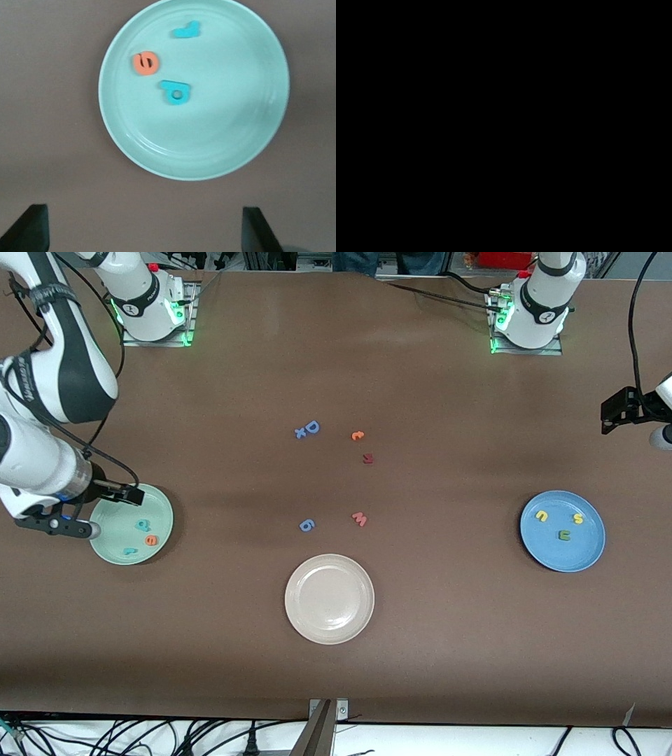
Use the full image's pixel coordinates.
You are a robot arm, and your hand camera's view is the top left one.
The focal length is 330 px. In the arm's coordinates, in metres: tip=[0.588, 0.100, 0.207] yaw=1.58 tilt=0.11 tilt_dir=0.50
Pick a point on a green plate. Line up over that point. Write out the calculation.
Green plate: pixel (236, 144)
Where the gripper would land: (148, 108)
Gap right in the picture ≈ 0.099 m
Gap up in the picture ≈ -0.043 m
Picture right, in the arm's axes = (cos(yaw), sin(yaw)) = (cos(1.58), sin(1.58)) = (-0.009, 1.000)
Picture up, in the arm's axes = (-sin(yaw), cos(yaw)) = (-1.000, -0.009)
Move = gap right · picture right + gap up · picture up = 0.099 · (-0.009, 1.000) + (-0.043) · (-1.000, -0.009) = (0.042, 0.099) m
New position = tip + move = (0.588, 0.100) + (0.042, 0.099) = (0.630, 0.199) m
Length of the move = √(0.042² + 0.099²) = 0.108 m
Lined up to begin with (within 0.02 m)? 0.108 ≥ 0.02, so no
